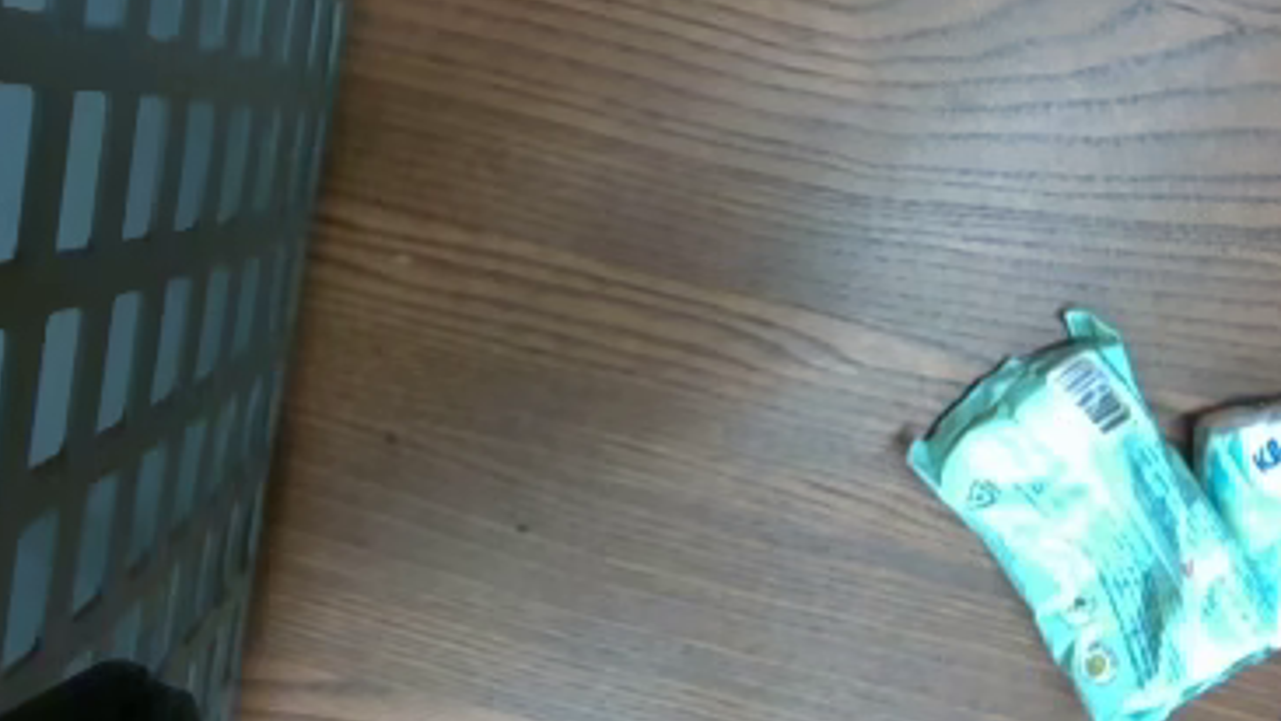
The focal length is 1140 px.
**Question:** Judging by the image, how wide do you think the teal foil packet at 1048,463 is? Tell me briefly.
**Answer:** My estimate is 0.06 m.

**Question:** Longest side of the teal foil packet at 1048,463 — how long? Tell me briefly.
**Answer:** Looks like 0.12 m.

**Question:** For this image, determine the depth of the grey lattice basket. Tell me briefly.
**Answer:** Estimated at 0.17 m.

